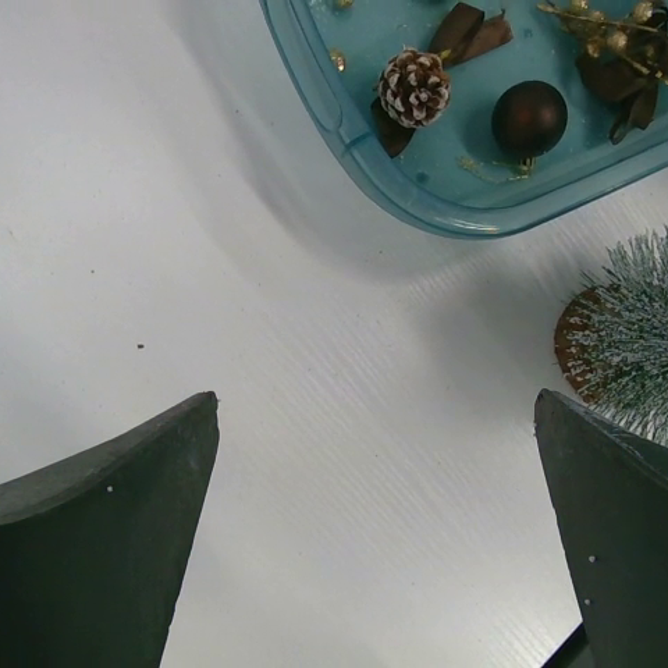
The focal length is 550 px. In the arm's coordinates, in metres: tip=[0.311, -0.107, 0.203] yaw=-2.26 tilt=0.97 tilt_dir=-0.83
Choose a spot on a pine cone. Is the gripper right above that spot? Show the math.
Pine cone: pixel (412, 86)
Going straight down, the gripper lands at: (314, 390)
Error right in the image ≈ 0.055 m
Error up in the image ≈ 0.182 m
Image right, in the arm's axes = (cos(yaw), sin(yaw)) = (cos(-2.26), sin(-2.26)) = (-0.636, -0.772)
Image up, in the arm's axes = (-sin(yaw), cos(yaw)) = (0.772, -0.636)
Move = error right × image right + error up × image up = 0.055 × (-0.636, -0.772) + 0.182 × (0.772, -0.636) = (0.106, -0.158) m
New position = tip + move = (0.311, -0.107) + (0.106, -0.158) = (0.417, -0.265) m
Length of the move = √(0.106² + (-0.158)²) = 0.190 m
Lined up (within 0.02 m)? 0.190 ≥ 0.02, so no
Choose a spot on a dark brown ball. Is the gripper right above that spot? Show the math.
Dark brown ball: pixel (530, 117)
Going straight down, the gripper lands at: (314, 390)
Error right in the image ≈ 0.129 m
Error up in the image ≈ 0.167 m
Image right, in the arm's axes = (cos(yaw), sin(yaw)) = (cos(-2.26), sin(-2.26)) = (-0.636, -0.772)
Image up, in the arm's axes = (-sin(yaw), cos(yaw)) = (0.772, -0.636)
Move = error right × image right + error up × image up = 0.129 × (-0.636, -0.772) + 0.167 × (0.772, -0.636) = (0.047, -0.206) m
New position = tip + move = (0.311, -0.107) + (0.047, -0.206) = (0.358, -0.313) m
Length of the move = √(0.047² + (-0.206)²) = 0.211 m
Lined up (within 0.02 m)? 0.211 ≥ 0.02, so no
